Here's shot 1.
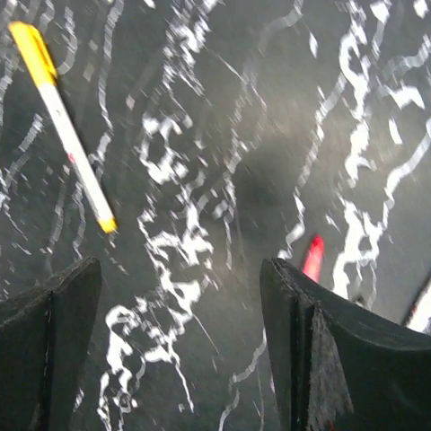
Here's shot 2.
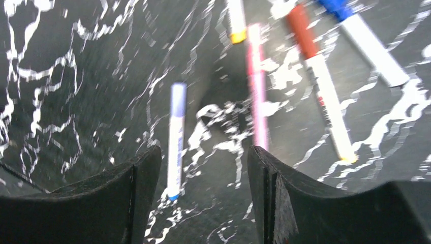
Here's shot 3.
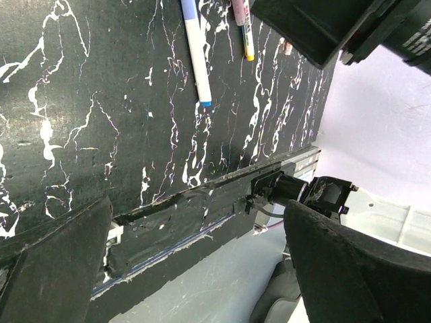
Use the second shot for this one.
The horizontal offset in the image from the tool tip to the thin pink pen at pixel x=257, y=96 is 5 cm right.
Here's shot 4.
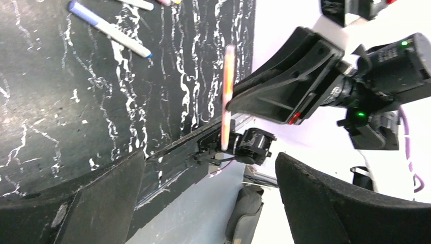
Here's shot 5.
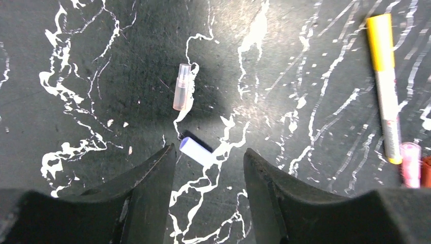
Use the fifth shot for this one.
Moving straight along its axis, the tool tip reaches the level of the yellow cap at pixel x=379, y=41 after 6 cm.
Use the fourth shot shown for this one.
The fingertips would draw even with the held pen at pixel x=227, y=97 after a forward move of 9 cm.
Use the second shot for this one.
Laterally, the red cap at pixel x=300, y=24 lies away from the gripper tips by 8 cm right.
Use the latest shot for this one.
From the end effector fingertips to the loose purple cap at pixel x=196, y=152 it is 3 cm.
